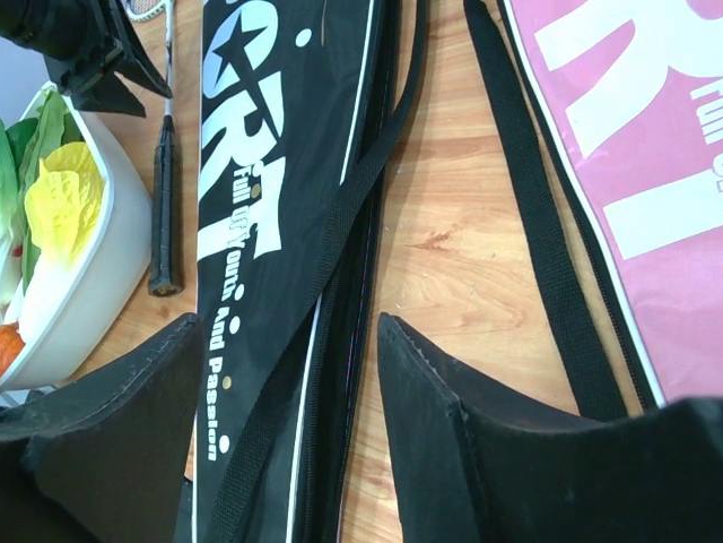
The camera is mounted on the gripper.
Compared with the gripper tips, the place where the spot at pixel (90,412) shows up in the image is lower.
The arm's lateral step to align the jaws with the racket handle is 10.7 centimeters left.
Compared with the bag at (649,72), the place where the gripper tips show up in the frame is lower.
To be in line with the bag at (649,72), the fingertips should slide 17.6 centimeters right.
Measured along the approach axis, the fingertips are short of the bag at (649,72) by 13.6 centimeters.
